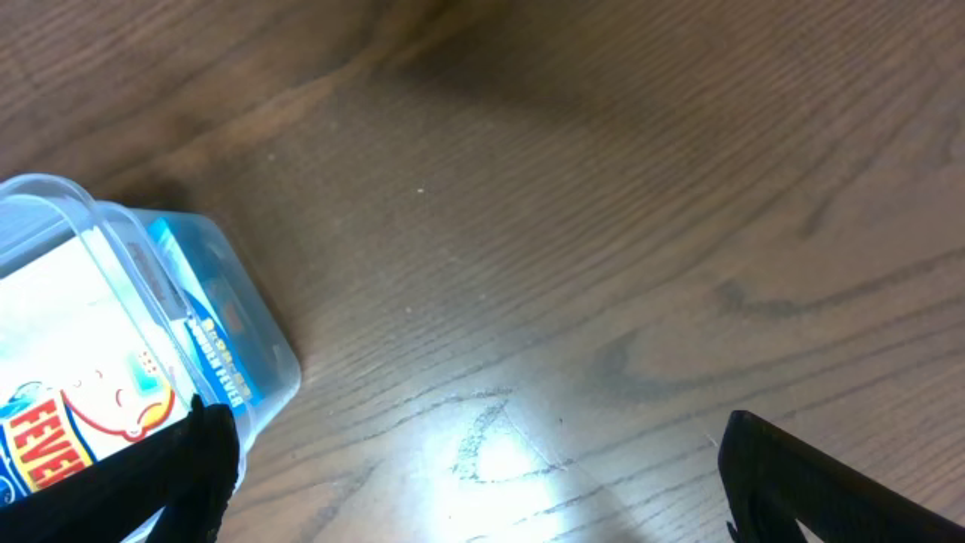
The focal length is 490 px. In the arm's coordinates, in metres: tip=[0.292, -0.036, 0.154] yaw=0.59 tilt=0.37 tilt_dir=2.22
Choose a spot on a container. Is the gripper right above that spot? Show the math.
Container: at (139, 329)
Where the gripper would land: (486, 315)
Offset right in the picture ≈ -0.136 m
Offset up in the picture ≈ 0.003 m
Picture right, in the arm's axes = (cos(yaw), sin(yaw)) = (cos(0.59), sin(0.59)) = (0.831, 0.556)
Picture up, in the arm's axes = (-sin(yaw), cos(yaw)) = (-0.556, 0.831)
Move = offset right × picture right + offset up × picture up = -0.136 × (0.831, 0.556) + 0.003 × (-0.556, 0.831) = (-0.115, -0.073) m
Goal = tip + move = (0.292, -0.036) + (-0.115, -0.073) = (0.177, -0.109) m
Distance to move = √((-0.115)² + (-0.073)²) = 0.136 m
Lined up (within 0.02 m)? 0.136 ≥ 0.02, so no
